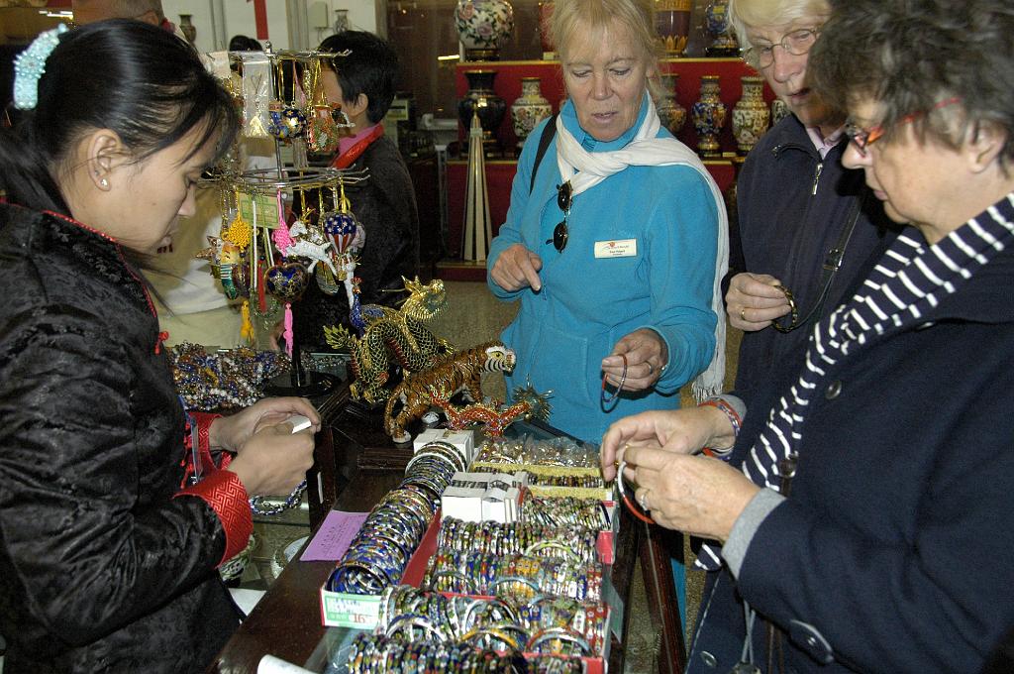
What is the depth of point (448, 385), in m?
1.926
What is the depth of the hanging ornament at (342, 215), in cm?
208.0
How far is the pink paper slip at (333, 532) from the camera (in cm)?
142.3
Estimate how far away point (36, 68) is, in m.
1.067
